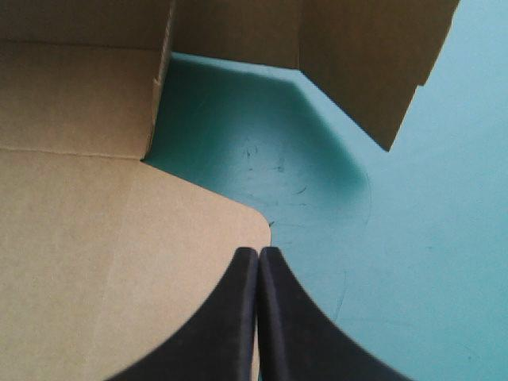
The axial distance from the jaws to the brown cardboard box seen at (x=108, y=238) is 9.8cm.
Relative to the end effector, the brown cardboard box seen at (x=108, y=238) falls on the left.
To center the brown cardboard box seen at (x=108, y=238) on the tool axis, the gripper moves 8.6cm to the left and 4.4cm down.
